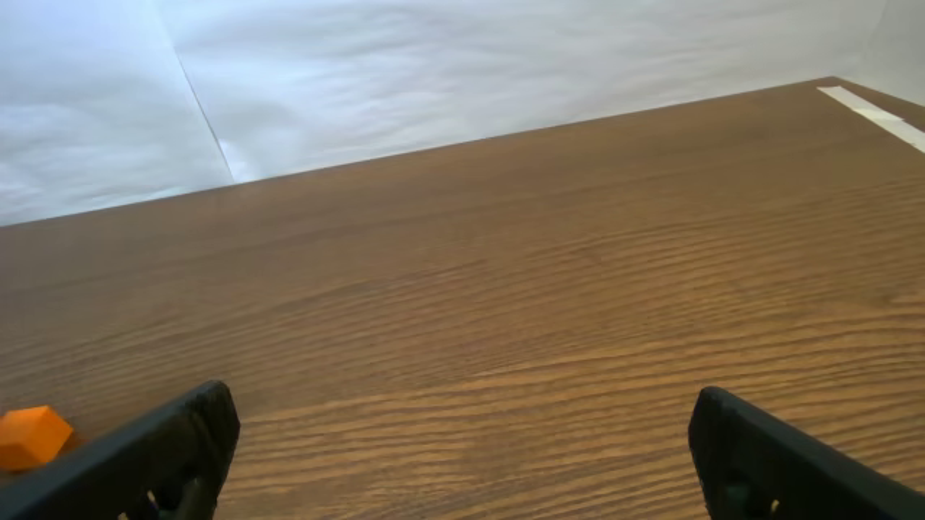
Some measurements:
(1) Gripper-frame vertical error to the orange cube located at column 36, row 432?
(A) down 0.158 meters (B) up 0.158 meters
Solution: A
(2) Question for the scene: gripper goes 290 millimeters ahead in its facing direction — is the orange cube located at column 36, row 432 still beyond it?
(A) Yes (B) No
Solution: B
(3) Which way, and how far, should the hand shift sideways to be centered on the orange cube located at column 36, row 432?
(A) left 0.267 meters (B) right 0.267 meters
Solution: A
